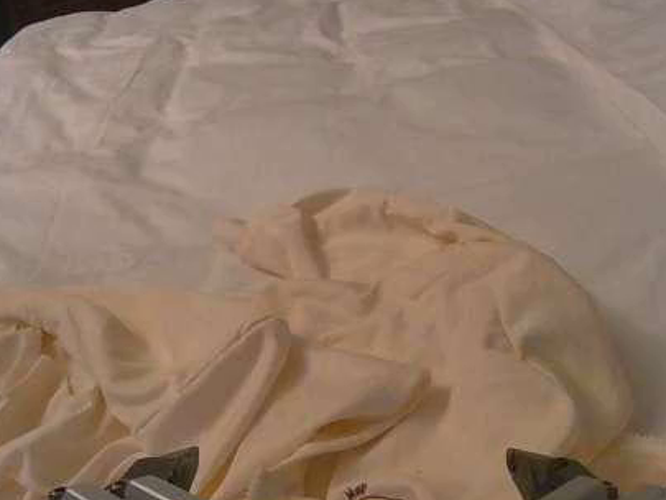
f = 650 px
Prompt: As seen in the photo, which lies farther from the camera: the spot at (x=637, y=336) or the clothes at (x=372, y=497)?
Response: the spot at (x=637, y=336)

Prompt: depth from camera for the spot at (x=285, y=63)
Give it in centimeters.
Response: 104.5 cm

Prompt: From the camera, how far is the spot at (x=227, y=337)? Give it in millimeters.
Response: 422 mm

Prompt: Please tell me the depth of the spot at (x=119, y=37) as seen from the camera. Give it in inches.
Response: 56.6 in

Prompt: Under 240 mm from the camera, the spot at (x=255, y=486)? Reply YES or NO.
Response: NO

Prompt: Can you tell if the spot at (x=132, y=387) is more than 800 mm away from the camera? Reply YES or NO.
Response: NO

